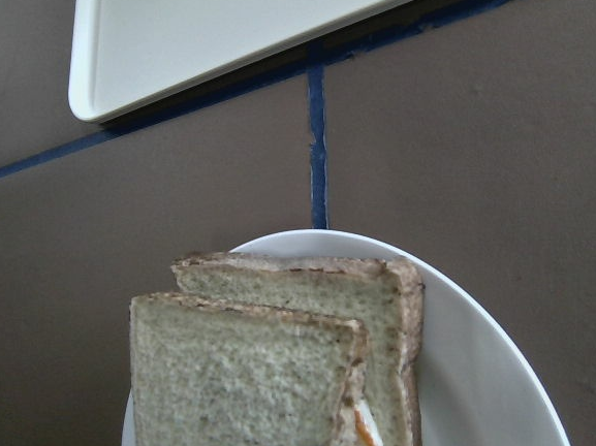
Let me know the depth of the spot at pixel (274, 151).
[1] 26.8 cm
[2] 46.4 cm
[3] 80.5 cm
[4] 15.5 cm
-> 1
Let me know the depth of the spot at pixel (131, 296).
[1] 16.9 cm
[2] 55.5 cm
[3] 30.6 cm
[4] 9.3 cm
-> 3
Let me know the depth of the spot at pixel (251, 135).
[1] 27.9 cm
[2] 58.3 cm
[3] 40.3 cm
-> 1
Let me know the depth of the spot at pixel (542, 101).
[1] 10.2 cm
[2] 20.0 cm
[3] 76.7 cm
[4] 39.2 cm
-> 2
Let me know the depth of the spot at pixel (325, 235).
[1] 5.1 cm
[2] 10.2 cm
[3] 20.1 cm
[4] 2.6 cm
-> 3
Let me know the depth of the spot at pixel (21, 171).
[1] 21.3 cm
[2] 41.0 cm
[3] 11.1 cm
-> 2
